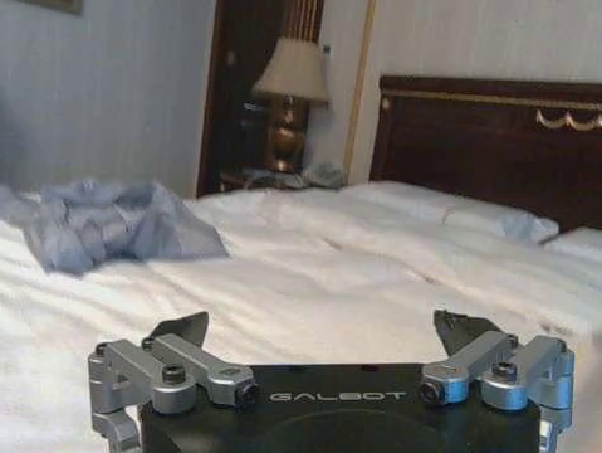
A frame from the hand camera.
<question>Please estimate how far the spot at pixel 148,155 lies from the headboard located at 533,140. Report lengths in metres.</question>
<answer>~2.66 m</answer>
<question>Give me the difference in range between the spot at pixel 148,155 and the bed located at 270,264, the first being farther. Report lengths in metres.</question>
<answer>~2.54 m</answer>
<question>camera to the headboard located at 533,140 distance pls
Report lengths in metres.</question>
<answer>~1.98 m</answer>
<question>Need the closer of the spot at pixel 361,27 and the spot at pixel 494,154 to the camera.</question>
<answer>The spot at pixel 494,154</answer>
